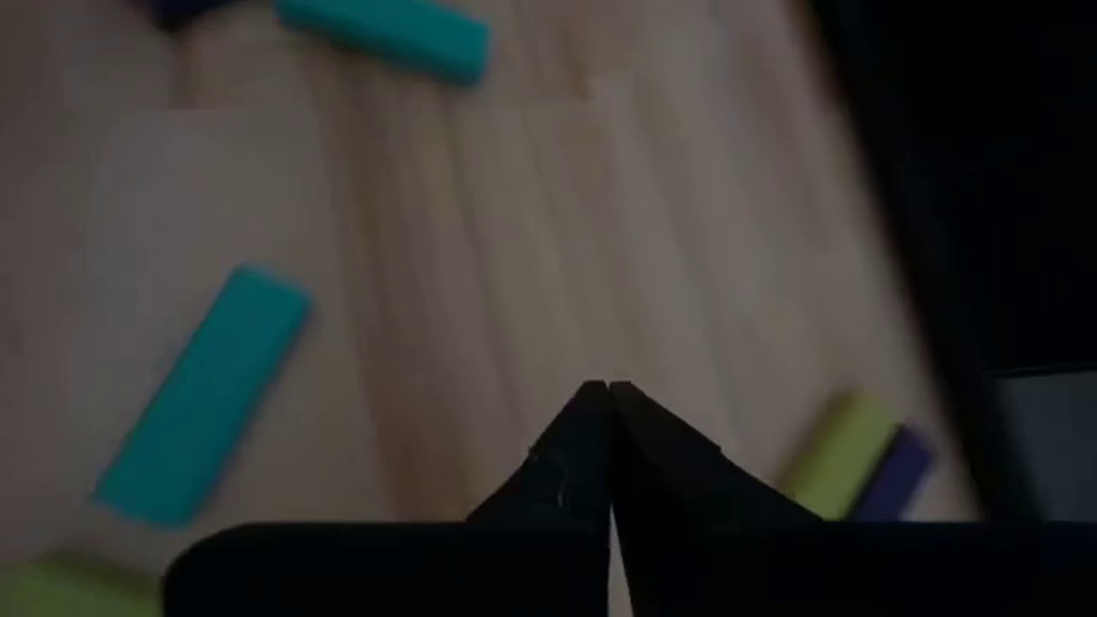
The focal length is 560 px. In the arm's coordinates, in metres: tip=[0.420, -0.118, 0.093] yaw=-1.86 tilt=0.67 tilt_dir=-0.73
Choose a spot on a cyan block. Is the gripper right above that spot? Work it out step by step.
Cyan block: pixel (204, 417)
Spot straight below the gripper: (492, 425)
Offset right in the image ≈ -0.089 m
Offset up in the image ≈ 0.001 m
Image right, in the arm's axes = (cos(yaw), sin(yaw)) = (cos(-1.86), sin(-1.86)) = (-0.285, -0.958)
Image up, in the arm's axes = (-sin(yaw), cos(yaw)) = (0.958, -0.285)
Move = offset right × image right + offset up × image up = -0.089 × (-0.285, -0.958) + 0.001 × (0.958, -0.285) = (0.026, 0.085) m
Target = tip + move = (0.420, -0.118) + (0.026, 0.085) = (0.446, -0.033) m
Distance to move = √(0.026² + 0.085²) = 0.089 m
Lined up (within 0.02 m)? 0.089 ≥ 0.02, so no
